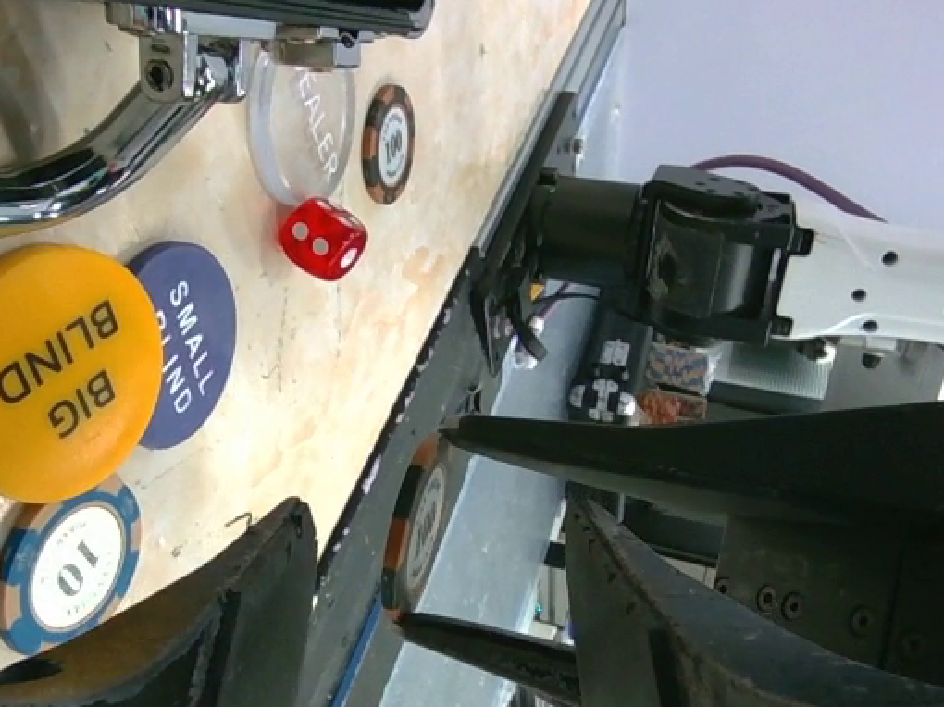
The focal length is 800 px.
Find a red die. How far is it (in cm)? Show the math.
Position in the image: (324, 230)
Edge pixels: (289, 216), (357, 261)
Apparent span = sqrt((357 - 289)^2 + (261 - 216)^2) = 82 px
Physical span ≈ 2.2 cm
Depth = focal length * physical span / apparent span = 800 * 2.2 / 82 = 21.5 cm
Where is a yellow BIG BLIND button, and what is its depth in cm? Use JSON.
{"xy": [47, 359], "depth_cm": 14.4}
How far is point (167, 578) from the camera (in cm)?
20.6
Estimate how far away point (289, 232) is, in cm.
22.0
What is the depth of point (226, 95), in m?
0.137
